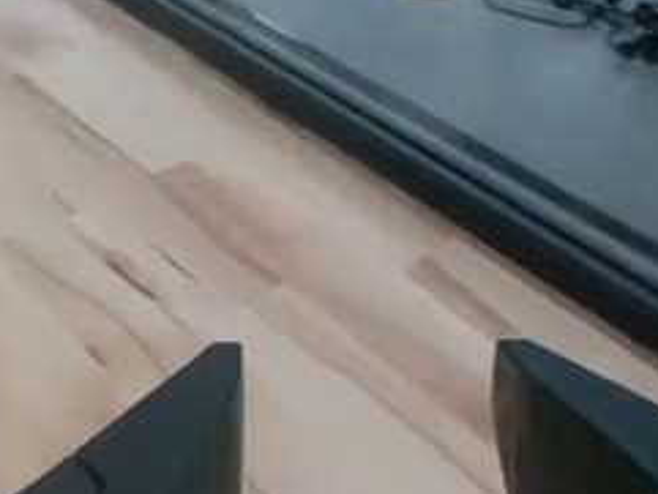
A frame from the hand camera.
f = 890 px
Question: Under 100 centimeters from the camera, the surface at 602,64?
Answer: No.

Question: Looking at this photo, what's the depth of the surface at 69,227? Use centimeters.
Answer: 37.8

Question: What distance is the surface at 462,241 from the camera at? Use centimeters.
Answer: 41.5

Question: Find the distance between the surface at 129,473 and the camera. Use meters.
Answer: 0.071

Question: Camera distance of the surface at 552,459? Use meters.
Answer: 0.088

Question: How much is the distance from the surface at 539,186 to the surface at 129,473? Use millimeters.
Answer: 2096

